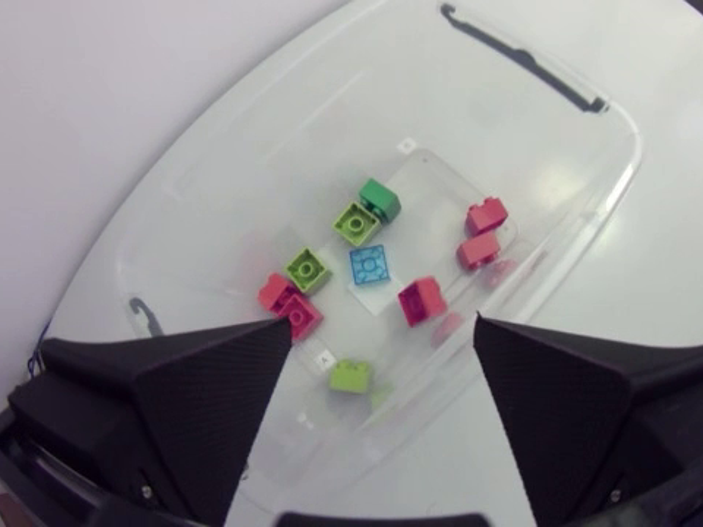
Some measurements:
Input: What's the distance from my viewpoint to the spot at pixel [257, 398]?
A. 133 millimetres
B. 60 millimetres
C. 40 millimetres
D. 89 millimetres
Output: D. 89 millimetres
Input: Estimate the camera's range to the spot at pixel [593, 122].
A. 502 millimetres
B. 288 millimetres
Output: B. 288 millimetres
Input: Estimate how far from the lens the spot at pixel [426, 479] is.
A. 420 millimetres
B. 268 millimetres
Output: B. 268 millimetres
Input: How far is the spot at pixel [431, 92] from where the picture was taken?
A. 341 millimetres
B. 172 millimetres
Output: A. 341 millimetres
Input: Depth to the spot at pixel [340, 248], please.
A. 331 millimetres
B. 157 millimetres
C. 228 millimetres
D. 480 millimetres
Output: A. 331 millimetres
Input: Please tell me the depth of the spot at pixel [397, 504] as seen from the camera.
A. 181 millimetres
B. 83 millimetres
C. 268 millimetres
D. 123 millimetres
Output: C. 268 millimetres
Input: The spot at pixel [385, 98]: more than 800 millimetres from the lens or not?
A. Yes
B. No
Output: B. No
